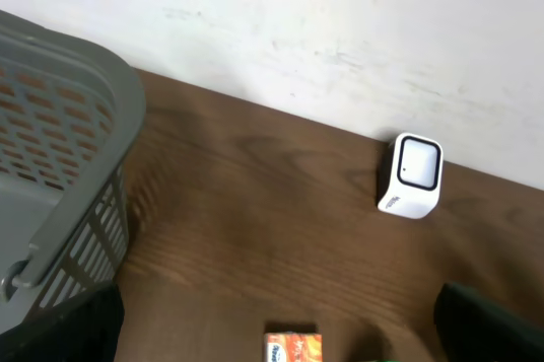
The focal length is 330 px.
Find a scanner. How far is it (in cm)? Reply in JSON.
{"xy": [415, 177], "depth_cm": 53.4}
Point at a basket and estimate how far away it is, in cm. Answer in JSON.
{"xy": [31, 173], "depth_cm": 42.9}
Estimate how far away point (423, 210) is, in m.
0.55
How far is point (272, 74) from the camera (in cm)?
57.2
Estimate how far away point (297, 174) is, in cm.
57.0
